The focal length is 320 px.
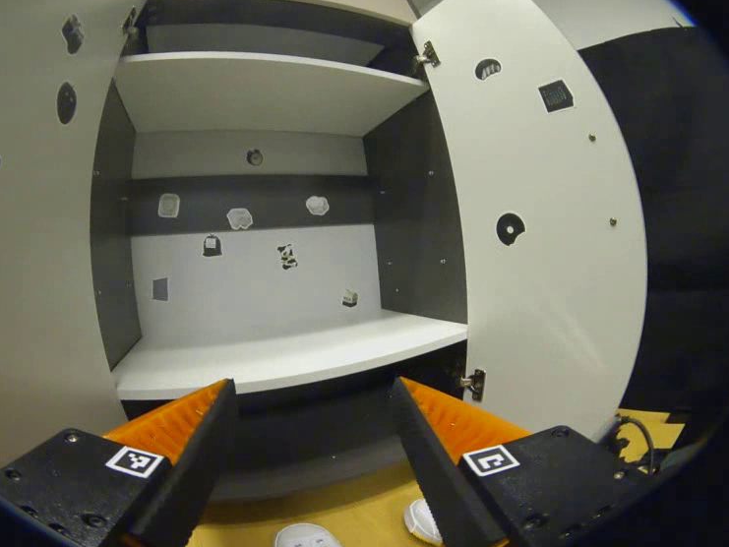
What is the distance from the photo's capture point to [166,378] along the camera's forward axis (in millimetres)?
280

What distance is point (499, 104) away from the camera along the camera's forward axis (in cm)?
34.2

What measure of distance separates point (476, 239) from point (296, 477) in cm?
44.4

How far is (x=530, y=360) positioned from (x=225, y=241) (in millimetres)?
541

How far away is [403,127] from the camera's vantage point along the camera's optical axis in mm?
538

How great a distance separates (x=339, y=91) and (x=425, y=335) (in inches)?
18.39

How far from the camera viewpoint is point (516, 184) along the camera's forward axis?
35.7cm

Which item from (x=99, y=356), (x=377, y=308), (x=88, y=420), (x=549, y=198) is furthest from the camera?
(x=377, y=308)

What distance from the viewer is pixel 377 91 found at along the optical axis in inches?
18.24

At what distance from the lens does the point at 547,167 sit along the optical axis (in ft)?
1.022

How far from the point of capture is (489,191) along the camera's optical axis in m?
0.400

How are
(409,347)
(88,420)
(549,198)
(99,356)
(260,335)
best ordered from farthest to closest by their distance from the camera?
(260,335) > (409,347) > (549,198) > (99,356) > (88,420)

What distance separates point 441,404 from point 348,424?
16.59 inches

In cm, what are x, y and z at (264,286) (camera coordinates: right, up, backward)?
(-18.9, -3.1, -57.3)

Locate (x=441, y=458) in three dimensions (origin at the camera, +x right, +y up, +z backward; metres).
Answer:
(0.028, -0.069, -0.085)

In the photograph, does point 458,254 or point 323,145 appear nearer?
point 458,254

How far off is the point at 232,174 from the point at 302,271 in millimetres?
253

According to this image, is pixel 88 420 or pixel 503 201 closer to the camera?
pixel 88 420

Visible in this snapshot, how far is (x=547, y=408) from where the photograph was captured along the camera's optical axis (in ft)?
1.091

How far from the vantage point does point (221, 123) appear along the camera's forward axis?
1.587ft

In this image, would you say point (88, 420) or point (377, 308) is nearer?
point (88, 420)

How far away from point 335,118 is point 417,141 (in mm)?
177

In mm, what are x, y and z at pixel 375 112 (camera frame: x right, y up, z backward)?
(33, 357, -548)
